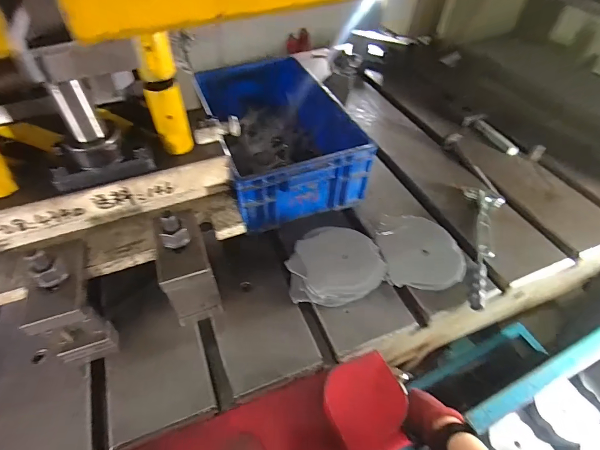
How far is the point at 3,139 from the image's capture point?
21.65 inches

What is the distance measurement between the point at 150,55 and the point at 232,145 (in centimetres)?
47.5

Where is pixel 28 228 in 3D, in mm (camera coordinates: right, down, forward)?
(-447, 5, 523)

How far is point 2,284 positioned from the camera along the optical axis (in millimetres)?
553

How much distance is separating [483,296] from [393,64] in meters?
1.019

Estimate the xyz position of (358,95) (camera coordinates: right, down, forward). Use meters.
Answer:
(0.203, -0.457, 1.206)

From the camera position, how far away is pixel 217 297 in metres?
0.618

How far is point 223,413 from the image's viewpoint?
1.868ft

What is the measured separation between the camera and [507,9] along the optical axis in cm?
172.6

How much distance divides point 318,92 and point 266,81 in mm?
191

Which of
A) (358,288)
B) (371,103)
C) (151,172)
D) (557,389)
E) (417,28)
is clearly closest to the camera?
(151,172)

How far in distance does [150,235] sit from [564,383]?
1.134 m

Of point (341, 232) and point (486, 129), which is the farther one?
point (486, 129)

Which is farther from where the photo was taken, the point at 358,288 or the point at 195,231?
the point at 358,288

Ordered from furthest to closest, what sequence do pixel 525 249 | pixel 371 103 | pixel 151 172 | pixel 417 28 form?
1. pixel 417 28
2. pixel 371 103
3. pixel 525 249
4. pixel 151 172

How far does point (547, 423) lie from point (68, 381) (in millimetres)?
1158

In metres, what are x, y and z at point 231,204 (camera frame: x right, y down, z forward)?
(-0.145, -0.043, 0.692)

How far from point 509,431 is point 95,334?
3.447 ft

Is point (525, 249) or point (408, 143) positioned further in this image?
point (408, 143)

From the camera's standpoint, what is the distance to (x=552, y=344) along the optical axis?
1429 mm

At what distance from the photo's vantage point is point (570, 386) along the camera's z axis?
0.967 m

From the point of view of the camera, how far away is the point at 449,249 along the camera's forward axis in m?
0.679

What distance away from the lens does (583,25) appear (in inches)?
63.40
